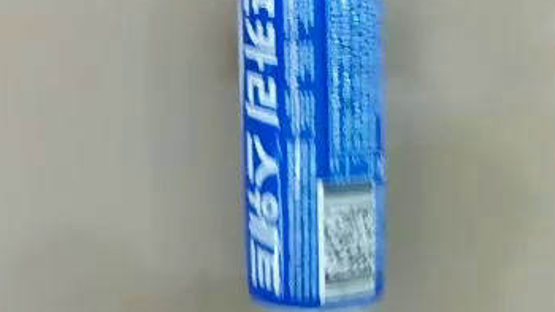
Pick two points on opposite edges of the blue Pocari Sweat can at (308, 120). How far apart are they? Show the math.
Real size ≈ 4.7 cm
Edges: (243, 122), (383, 119)
Size in pixels = √((383 − 243)² + (122 − 119)²) = 140 px
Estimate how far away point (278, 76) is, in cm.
18.2
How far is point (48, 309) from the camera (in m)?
0.238
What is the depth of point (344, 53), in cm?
17.9
